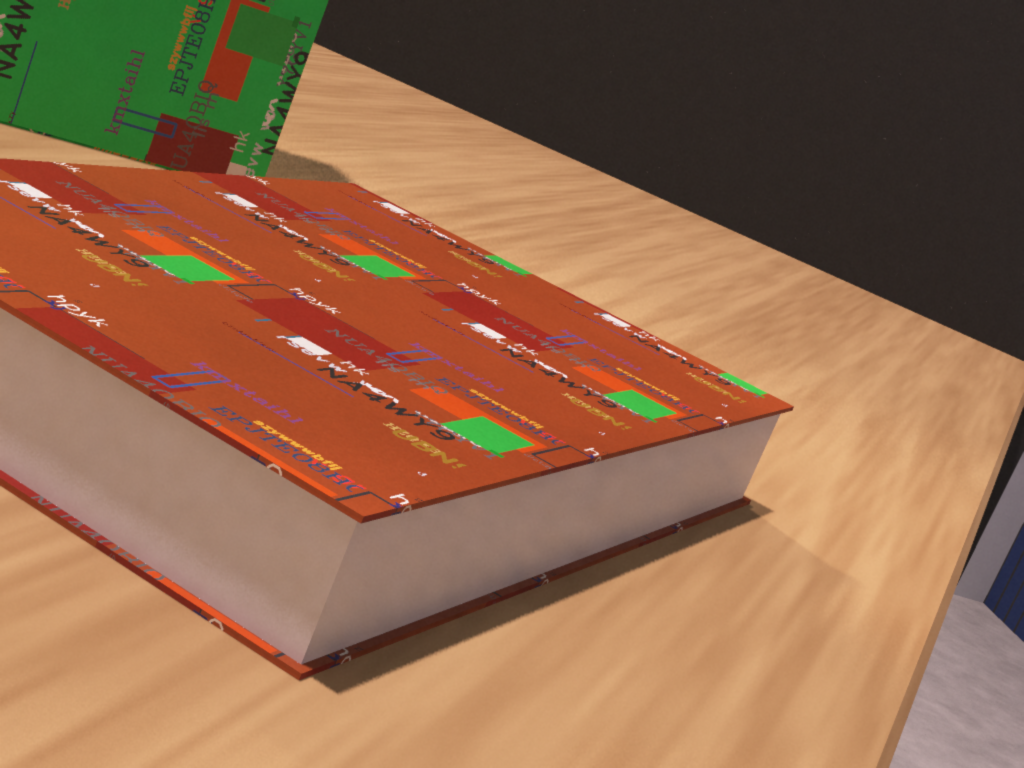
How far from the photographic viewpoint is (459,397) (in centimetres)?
27.7

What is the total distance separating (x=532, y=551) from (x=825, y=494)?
149 millimetres

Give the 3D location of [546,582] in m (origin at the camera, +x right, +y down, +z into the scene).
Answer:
(0.006, 0.032, 0.283)

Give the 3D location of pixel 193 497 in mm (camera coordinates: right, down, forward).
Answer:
(-41, 15, 226)

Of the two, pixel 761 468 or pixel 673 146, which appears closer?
pixel 761 468

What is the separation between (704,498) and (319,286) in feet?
0.298

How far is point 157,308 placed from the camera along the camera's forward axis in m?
0.260

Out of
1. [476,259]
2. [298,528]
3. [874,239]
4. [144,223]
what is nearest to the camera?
[298,528]

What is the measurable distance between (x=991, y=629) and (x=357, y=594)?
3.716 m

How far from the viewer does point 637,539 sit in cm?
31.9

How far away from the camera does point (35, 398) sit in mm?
237

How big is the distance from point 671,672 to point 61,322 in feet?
0.345

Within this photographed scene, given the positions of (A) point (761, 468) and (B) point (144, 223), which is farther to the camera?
(A) point (761, 468)

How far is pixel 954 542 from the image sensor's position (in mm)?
411

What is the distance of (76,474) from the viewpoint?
23.5 centimetres

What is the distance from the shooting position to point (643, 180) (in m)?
0.797

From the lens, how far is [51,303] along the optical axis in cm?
24.3
